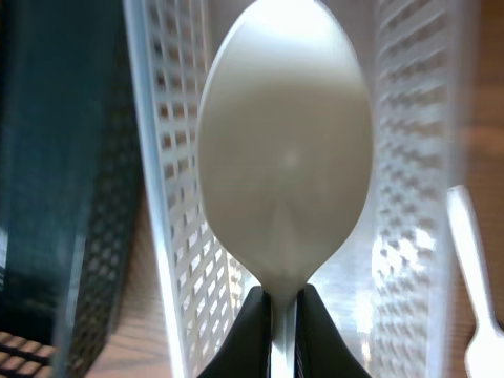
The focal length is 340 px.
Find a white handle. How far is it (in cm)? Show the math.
Pixel: (460, 206)
Edges: (459, 259), (483, 254)
Size in the image = √((483 − 459)² + (259 − 254)²) = 25 px
Real size ≈ 1.7 cm
Distance from the camera = focal length × real size / size in the image = 340 × 1.7 / 25 = 23.1 cm
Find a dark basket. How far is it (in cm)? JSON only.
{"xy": [42, 168], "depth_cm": 24.3}
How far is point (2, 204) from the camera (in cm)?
24.3
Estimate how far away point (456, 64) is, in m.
0.209
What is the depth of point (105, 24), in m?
0.222
